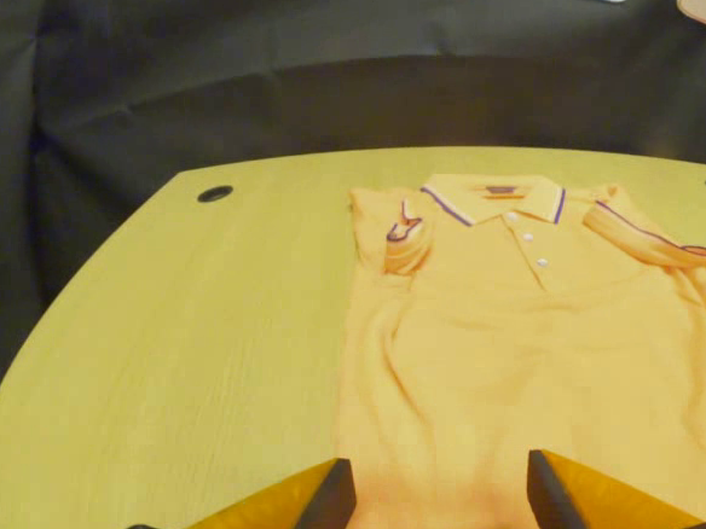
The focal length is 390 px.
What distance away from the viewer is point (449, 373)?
23.2 cm

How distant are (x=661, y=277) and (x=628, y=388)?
15.6cm

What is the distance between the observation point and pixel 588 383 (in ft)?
0.67

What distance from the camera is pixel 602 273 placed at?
0.972ft

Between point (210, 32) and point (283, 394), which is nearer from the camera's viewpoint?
point (283, 394)

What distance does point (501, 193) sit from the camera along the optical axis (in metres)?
0.44

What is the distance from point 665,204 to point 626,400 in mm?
395

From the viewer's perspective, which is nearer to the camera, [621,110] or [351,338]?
[351,338]

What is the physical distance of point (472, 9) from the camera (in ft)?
1.73

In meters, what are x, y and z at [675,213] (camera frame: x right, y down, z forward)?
(0.421, -0.090, 0.382)

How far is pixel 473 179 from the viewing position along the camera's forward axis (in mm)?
481

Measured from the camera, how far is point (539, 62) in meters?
0.56

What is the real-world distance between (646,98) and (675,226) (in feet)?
1.36

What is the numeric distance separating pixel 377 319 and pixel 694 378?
243 millimetres

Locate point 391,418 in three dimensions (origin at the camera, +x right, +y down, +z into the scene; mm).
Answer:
(19, 102, 211)

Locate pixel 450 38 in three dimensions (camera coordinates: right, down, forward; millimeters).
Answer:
(144, -463, 565)

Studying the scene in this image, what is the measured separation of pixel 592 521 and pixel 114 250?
1.874 ft

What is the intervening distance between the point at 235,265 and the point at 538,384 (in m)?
0.30

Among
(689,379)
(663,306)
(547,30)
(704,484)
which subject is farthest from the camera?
(547,30)

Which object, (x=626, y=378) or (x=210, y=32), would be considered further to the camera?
(x=210, y=32)

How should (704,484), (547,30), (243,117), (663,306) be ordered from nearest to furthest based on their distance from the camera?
(704,484) < (663,306) < (547,30) < (243,117)

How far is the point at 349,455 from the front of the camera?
0.19 m

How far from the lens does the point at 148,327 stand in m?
0.32
